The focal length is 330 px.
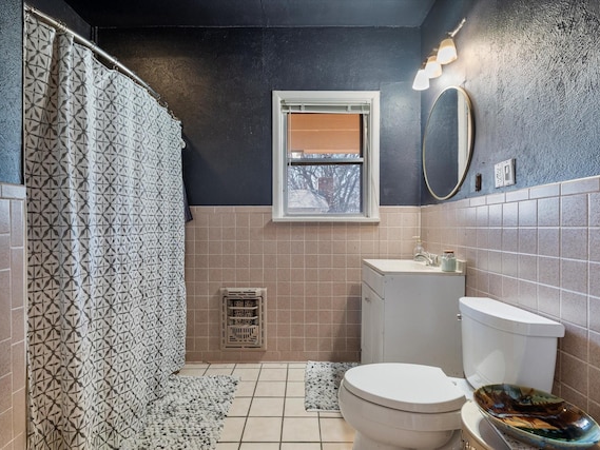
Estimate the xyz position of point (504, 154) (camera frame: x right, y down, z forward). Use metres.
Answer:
(0.89, -0.31, 1.40)

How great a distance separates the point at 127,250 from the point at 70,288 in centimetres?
34

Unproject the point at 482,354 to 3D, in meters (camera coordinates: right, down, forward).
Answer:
(0.67, 0.47, 1.19)

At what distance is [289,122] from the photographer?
2.52 m

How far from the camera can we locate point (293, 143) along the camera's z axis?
8.38 feet

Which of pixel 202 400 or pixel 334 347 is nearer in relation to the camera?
pixel 202 400

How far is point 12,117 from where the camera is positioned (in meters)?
1.26

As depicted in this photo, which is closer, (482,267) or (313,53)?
(482,267)

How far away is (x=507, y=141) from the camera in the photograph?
1382 mm

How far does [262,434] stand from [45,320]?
110cm

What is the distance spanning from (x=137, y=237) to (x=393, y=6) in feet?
7.15

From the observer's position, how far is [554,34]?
1.11m

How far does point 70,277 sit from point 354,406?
121 centimetres

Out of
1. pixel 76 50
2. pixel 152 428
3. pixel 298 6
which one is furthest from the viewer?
pixel 298 6

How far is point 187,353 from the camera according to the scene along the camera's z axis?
98.1 inches

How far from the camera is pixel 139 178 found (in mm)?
1781

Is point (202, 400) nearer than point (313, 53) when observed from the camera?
Yes

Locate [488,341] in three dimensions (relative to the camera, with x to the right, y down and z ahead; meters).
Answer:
(0.67, 0.42, 1.16)

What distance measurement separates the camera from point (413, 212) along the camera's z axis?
96.9 inches

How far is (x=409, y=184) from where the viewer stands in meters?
2.46

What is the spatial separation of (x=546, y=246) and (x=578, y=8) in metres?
0.76

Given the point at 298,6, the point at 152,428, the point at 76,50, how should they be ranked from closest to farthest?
the point at 76,50 → the point at 152,428 → the point at 298,6

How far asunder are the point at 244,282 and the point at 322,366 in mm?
830
